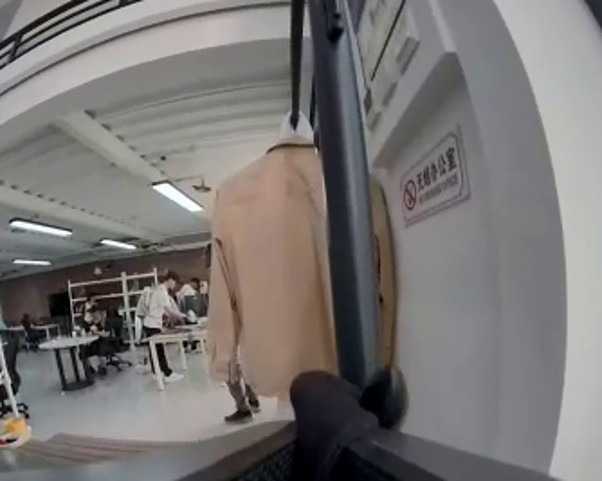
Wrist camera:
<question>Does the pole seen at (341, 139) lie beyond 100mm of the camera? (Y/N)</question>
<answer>Y</answer>
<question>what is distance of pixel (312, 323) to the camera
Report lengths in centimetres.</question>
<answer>75.4cm</answer>
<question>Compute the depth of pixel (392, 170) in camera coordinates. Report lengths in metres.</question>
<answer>0.704m</answer>
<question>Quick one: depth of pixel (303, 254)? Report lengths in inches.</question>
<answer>30.6in</answer>
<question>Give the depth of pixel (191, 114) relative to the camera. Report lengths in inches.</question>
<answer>100.1in</answer>
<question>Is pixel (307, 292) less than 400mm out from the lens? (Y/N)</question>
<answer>N</answer>
